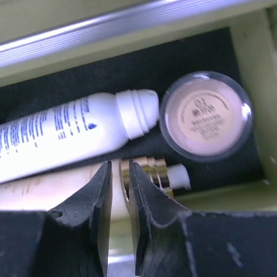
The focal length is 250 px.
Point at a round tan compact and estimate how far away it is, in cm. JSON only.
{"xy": [206, 114], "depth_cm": 17.2}
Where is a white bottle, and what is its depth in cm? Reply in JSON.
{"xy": [41, 141], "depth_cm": 16.9}
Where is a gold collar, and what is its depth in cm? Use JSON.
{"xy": [158, 173], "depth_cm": 16.9}
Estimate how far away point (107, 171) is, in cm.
12.4
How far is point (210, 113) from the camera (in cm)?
17.1
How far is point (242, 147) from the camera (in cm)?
19.5
